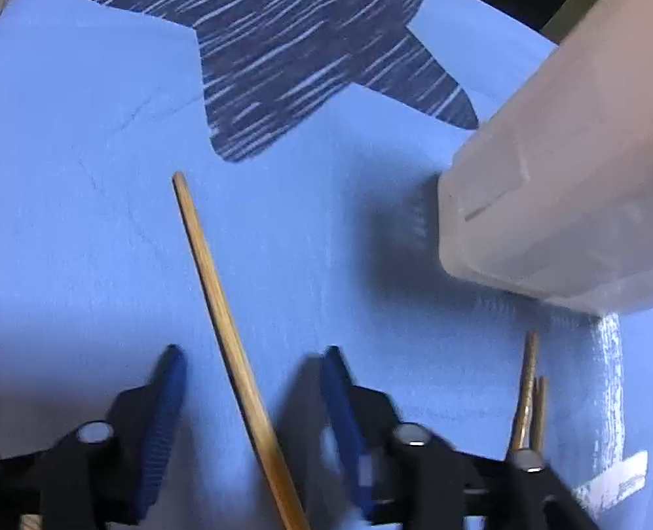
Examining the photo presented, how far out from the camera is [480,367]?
16.0 cm

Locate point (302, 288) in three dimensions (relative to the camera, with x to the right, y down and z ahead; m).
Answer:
(-0.008, 0.008, 0.144)

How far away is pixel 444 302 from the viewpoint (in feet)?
0.53

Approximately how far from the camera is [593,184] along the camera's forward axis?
9.0cm

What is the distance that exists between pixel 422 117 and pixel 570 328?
134mm

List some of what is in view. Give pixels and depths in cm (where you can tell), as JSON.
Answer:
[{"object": "blue-clothed counter", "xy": [27, 255], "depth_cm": 11.4}, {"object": "chopstick", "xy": [229, 327], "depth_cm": 13.1}, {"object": "white holder", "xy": [615, 144]}]

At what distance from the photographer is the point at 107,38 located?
0.15 m

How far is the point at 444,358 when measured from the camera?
15.5 centimetres

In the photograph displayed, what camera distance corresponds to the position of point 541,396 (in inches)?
6.56

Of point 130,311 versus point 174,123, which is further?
point 174,123

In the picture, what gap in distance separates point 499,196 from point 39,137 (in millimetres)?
176

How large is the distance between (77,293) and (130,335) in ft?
0.08

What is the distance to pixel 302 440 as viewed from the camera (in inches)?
5.05

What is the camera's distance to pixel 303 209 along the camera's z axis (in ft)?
0.50

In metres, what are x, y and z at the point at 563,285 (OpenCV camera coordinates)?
(0.105, 0.009, 0.154)

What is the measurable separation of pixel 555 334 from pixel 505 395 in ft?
0.16

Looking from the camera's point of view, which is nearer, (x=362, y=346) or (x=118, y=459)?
(x=118, y=459)

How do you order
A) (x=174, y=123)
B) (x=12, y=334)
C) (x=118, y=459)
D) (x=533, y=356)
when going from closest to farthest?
(x=118, y=459) → (x=12, y=334) → (x=174, y=123) → (x=533, y=356)
